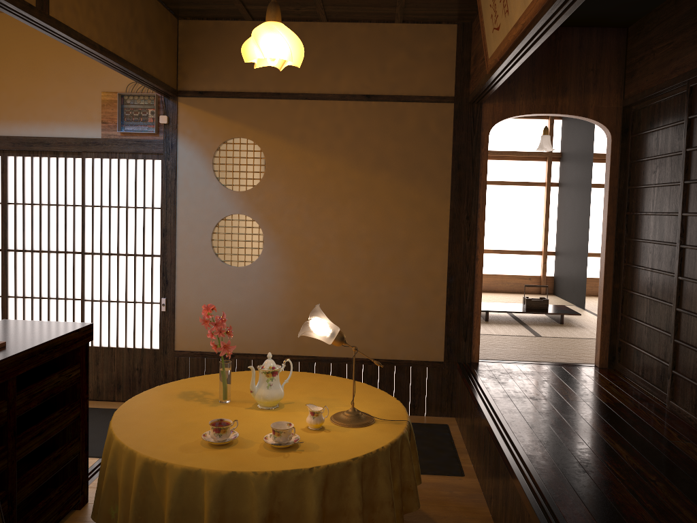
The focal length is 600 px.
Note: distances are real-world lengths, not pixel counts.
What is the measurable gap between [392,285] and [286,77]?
1.81 m

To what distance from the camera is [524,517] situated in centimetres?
255

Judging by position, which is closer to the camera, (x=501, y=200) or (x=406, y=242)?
(x=406, y=242)

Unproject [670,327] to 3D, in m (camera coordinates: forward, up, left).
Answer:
(3.84, -0.53, -2.05)

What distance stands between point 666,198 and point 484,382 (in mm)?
1716

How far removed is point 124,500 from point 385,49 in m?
3.57

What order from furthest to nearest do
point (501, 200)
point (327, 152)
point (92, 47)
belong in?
point (501, 200) > point (327, 152) > point (92, 47)

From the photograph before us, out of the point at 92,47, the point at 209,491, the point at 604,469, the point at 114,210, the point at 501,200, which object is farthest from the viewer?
the point at 501,200

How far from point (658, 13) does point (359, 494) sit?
366 centimetres

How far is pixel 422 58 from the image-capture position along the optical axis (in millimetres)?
4602

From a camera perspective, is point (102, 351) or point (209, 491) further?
point (102, 351)

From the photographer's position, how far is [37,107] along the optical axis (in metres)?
4.77

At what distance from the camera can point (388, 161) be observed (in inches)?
183

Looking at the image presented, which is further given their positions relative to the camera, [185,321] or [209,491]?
[185,321]

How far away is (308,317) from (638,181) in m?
2.67

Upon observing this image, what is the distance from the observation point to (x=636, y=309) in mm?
4354

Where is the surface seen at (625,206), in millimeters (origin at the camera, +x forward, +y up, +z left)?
(4569, 283, -2095)

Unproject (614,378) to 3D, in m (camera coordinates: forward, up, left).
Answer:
(4.40, -0.98, -1.94)

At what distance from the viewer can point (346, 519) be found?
7.29ft

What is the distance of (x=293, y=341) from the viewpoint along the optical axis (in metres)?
4.78

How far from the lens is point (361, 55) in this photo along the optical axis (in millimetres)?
4623

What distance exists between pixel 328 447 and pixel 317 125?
2894 millimetres

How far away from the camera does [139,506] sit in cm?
218
